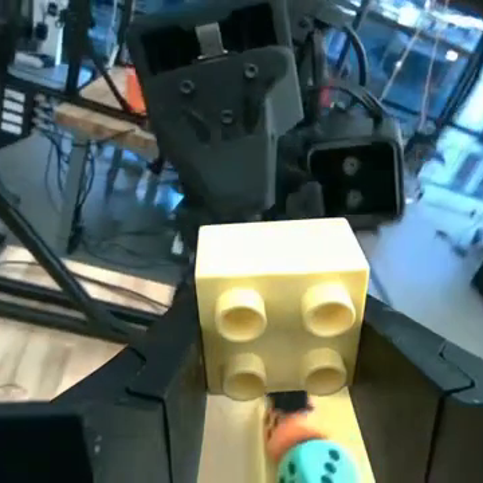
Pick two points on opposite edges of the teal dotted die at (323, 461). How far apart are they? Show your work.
Physical size ≈ 9.2 cm
Edges: (281, 461), (352, 461)
Apparent size = 352 − 281 = 71 px
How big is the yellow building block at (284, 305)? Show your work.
Physical size ≈ 3.5 cm
Edges: (279, 221), (289, 390)
Apparent size = √((289 − 279)² + (390 − 221)²) = 169 px
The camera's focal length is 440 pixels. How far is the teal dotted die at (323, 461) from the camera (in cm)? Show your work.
Distance = focal length × physical size / apparent size = 440 × 9.2 / 71 = 57.0 cm
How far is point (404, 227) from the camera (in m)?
4.394
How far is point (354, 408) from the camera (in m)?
0.092
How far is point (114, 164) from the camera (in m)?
3.006
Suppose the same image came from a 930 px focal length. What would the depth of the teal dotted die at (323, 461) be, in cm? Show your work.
Distance = focal length × physical size / apparent size = 930 × 9.2 / 71 = 120.5 cm
